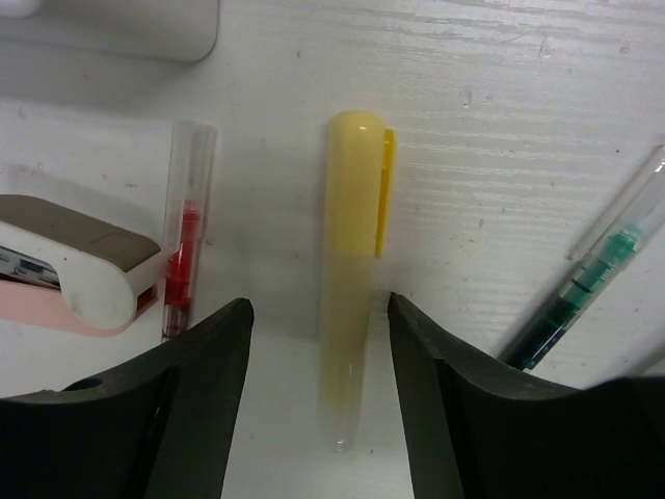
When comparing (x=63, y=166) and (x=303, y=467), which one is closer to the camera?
(x=63, y=166)

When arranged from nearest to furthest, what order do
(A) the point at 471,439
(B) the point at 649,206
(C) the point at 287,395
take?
1. (A) the point at 471,439
2. (B) the point at 649,206
3. (C) the point at 287,395

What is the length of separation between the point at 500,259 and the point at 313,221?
2.61 inches

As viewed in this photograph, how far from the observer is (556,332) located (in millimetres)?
140

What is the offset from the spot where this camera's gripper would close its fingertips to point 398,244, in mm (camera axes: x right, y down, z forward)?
(28, -22, -5)

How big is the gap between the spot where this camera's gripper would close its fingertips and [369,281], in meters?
0.020

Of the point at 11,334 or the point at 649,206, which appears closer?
the point at 649,206

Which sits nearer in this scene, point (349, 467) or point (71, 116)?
point (71, 116)

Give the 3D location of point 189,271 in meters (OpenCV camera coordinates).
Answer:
(-0.054, 0.007, 0.152)

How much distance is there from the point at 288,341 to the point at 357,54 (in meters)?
0.105

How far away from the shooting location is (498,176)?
0.438 ft

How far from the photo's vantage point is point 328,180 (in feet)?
0.439

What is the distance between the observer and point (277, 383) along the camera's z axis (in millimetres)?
168

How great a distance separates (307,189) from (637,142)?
10.5 cm

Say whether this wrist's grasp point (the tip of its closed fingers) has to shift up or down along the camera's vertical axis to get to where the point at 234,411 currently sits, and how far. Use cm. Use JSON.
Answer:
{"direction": "down", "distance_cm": 2.9}

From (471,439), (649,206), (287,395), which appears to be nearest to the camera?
(471,439)

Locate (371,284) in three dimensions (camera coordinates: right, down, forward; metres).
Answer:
(0.013, 0.011, 0.148)

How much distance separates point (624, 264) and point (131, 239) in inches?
6.71

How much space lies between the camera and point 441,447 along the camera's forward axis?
3.13 inches

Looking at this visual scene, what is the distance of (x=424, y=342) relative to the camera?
0.317 ft

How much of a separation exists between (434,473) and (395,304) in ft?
0.193

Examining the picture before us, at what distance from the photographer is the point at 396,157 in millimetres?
135

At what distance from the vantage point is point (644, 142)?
0.126 m

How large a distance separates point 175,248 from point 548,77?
0.137 metres

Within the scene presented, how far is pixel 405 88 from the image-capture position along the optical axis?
12.8 centimetres

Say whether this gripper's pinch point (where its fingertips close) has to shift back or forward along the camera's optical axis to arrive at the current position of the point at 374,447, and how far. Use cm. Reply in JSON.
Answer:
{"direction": "forward", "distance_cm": 2.4}

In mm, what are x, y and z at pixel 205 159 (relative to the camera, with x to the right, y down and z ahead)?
(-45, -32, 142)
